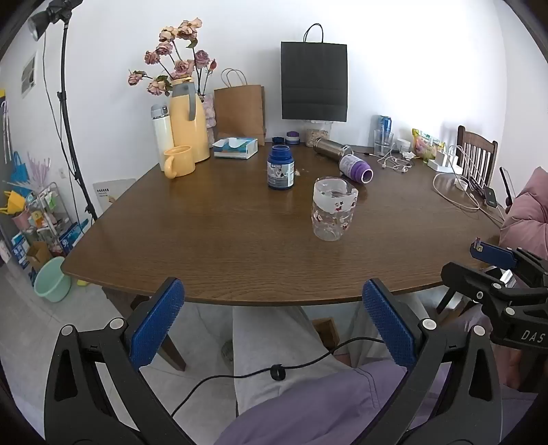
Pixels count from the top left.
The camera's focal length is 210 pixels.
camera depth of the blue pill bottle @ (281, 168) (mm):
466
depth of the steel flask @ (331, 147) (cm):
66.7
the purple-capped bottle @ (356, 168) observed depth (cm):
50.6
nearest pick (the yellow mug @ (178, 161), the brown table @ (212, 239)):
brown table
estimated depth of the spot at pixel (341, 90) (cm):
64.7
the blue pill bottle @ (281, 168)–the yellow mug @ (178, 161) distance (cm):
31.7
